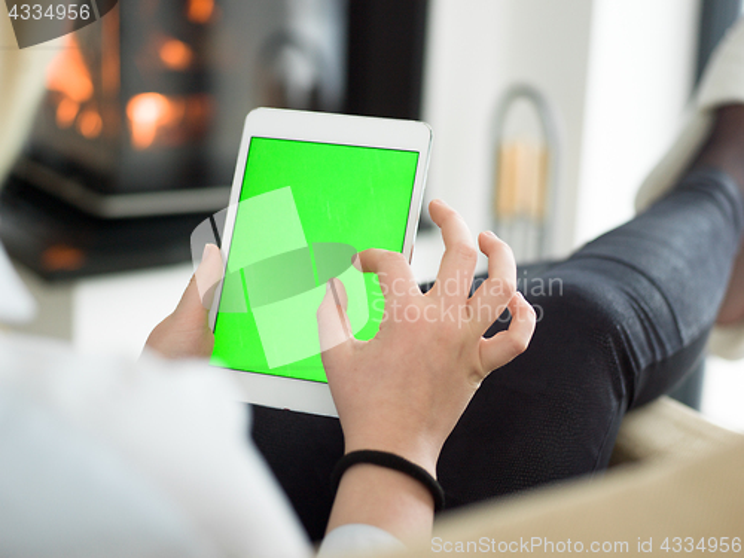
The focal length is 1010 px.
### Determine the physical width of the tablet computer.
approx. 13.5cm

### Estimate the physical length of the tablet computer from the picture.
approx. 21.7cm

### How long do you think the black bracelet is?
approx. 5.7cm

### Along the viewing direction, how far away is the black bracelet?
approx. 55.9cm

